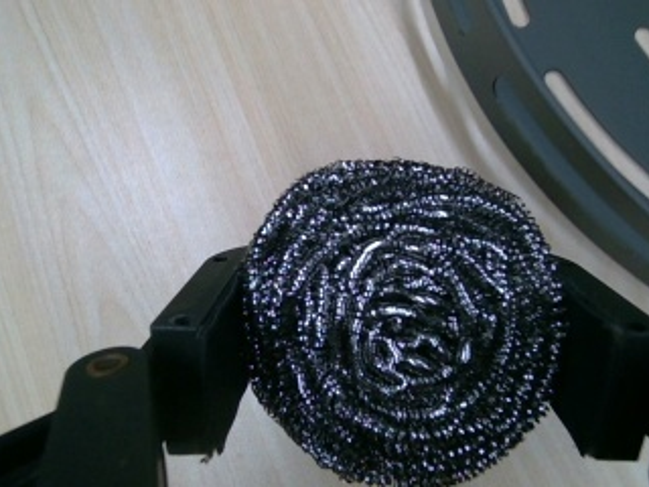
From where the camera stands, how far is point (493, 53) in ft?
0.48

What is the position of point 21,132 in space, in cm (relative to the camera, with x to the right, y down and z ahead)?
(-12.2, -4.5, 18.2)

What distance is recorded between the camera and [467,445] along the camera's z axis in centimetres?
7.6

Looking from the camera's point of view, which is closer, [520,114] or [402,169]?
[402,169]

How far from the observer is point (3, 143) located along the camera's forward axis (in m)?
0.18

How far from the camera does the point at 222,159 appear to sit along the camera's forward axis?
17.6 cm

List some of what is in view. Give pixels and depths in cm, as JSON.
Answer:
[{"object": "scourer", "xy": [404, 325], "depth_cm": 7.5}]

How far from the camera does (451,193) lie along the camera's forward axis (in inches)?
2.99

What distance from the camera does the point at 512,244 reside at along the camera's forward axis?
0.247ft

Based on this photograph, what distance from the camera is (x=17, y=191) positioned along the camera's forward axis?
0.590 feet

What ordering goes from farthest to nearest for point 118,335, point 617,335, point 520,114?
point 118,335 → point 520,114 → point 617,335

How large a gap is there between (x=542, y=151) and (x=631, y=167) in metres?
0.04

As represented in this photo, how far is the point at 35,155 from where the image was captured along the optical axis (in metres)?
0.18

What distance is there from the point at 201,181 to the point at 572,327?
14.2 cm

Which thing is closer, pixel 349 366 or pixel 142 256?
pixel 349 366

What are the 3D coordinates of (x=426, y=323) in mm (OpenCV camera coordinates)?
(17, 14, 74)

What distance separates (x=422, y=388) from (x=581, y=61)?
16.0 centimetres

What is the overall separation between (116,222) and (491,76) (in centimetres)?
15.2
